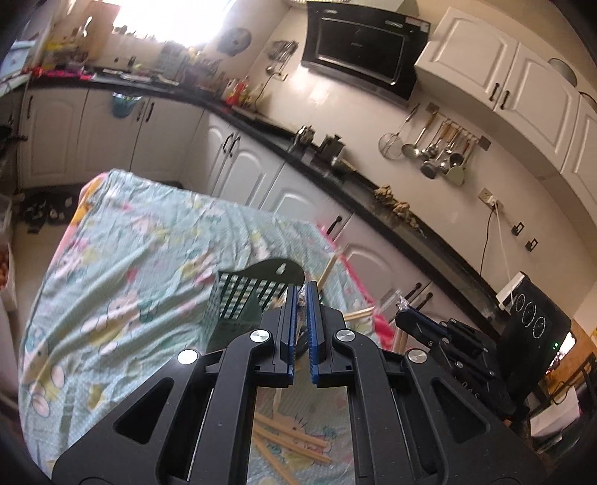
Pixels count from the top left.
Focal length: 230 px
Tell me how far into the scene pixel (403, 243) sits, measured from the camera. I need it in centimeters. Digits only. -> 73.2
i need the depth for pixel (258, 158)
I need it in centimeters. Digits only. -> 107.7
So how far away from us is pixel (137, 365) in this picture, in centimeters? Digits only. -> 21.6
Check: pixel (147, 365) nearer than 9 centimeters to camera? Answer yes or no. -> no
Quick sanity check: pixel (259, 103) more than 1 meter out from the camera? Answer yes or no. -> yes
